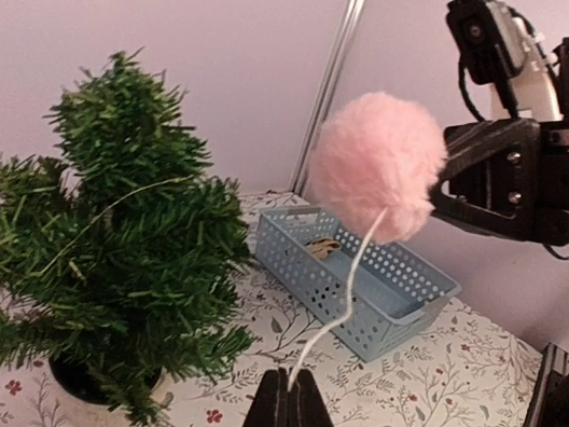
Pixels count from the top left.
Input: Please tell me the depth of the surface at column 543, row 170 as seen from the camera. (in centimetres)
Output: 16 cm
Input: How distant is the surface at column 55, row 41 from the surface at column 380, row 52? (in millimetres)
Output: 687 mm
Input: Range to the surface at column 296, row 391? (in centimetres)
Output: 8 cm
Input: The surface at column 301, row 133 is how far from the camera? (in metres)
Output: 0.92 m
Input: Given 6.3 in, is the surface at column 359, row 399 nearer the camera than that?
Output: no
